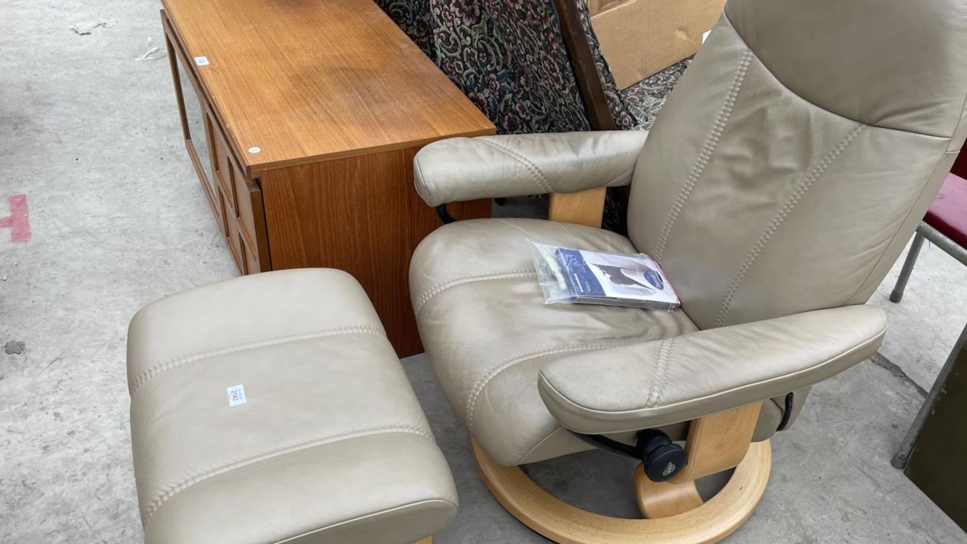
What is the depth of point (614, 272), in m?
1.559
